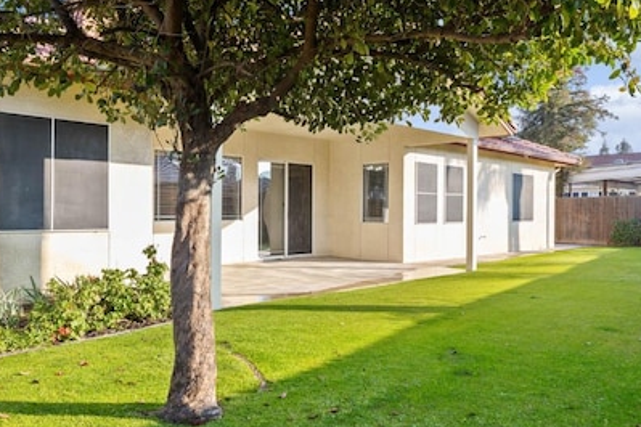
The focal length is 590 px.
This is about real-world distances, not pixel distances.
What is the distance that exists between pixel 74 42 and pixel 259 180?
11183 millimetres

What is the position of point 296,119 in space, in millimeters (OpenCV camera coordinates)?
(-264, -1040, 6571)

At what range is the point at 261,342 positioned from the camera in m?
7.17

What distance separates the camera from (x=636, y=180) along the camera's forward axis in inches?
1165

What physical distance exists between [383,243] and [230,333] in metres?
9.19

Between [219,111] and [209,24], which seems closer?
[209,24]

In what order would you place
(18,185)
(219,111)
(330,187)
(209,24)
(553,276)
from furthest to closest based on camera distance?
(330,187)
(553,276)
(18,185)
(219,111)
(209,24)

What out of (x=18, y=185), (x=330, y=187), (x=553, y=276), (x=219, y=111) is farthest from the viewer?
(x=330, y=187)

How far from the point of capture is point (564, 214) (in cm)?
2700

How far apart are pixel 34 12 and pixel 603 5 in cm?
451

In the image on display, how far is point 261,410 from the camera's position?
16.3 feet

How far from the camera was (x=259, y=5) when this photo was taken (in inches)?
208

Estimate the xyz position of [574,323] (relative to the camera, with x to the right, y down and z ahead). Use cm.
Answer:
(363, 157, 841)

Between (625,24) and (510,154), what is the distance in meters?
17.0

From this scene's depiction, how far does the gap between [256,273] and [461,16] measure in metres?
9.89

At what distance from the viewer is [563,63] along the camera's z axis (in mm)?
5105

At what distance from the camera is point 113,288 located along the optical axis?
835 cm

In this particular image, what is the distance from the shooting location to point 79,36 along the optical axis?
4.67m

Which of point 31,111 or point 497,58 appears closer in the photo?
point 497,58

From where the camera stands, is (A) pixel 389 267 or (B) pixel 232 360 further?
(A) pixel 389 267

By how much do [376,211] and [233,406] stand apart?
1187 cm

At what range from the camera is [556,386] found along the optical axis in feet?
18.2

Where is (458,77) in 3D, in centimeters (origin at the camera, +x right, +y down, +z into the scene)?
(133, -130, 566)
